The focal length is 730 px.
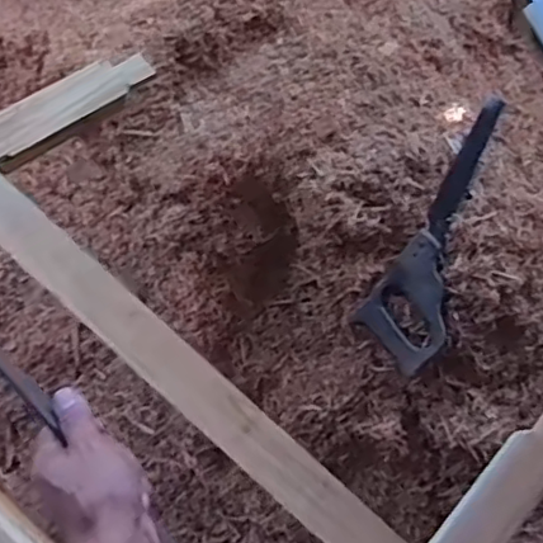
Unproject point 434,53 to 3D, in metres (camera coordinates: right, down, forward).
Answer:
(0.216, -0.288, 0.941)

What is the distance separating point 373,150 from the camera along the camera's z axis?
2.901ft

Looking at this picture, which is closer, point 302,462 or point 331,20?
point 302,462

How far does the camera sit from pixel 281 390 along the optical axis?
100.8 cm

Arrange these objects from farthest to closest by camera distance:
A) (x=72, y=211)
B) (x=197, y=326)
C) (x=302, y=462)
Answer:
(x=72, y=211) > (x=197, y=326) > (x=302, y=462)

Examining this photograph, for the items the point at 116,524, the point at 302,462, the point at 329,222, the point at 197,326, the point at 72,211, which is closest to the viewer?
the point at 116,524

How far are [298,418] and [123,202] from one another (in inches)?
15.17

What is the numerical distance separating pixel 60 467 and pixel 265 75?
24.27 inches

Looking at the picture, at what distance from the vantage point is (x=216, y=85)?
38.40 inches

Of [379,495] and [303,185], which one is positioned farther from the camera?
[379,495]

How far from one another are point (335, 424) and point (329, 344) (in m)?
0.107

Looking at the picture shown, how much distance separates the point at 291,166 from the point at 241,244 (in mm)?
140

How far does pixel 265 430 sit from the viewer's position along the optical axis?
0.705m

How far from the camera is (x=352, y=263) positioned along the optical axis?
36.11 inches

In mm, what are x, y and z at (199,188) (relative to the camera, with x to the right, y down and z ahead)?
(-94, -110, 962)

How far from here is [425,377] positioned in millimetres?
934

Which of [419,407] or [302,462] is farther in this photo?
[419,407]

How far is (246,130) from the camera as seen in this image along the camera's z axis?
93.5cm

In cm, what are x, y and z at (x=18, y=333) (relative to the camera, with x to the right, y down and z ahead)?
(-38.8, 9.3, 115.1)

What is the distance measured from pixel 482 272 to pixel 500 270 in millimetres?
22

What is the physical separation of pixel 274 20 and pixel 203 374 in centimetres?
51.7

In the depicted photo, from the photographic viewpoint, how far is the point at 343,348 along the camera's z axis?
99.0cm

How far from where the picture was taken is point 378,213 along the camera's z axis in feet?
2.912
